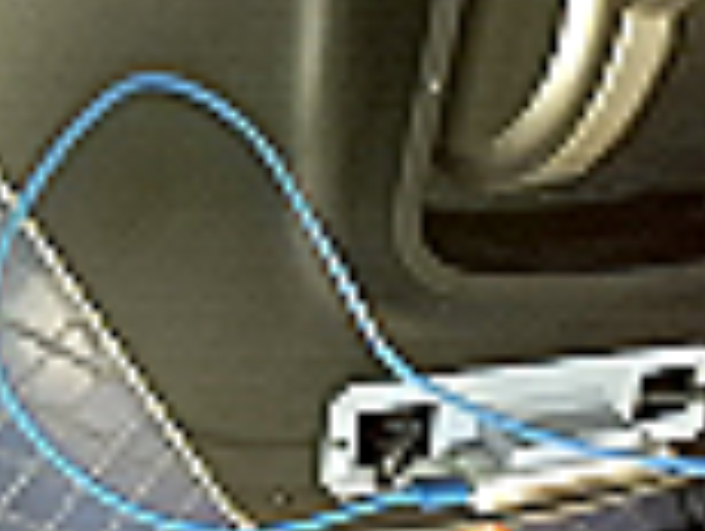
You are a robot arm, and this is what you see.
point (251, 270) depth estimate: 31 centimeters
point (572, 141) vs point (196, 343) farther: Point (196, 343)
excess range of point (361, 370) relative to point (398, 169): 5 centimeters
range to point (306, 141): 30 centimeters
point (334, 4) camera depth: 29 centimeters
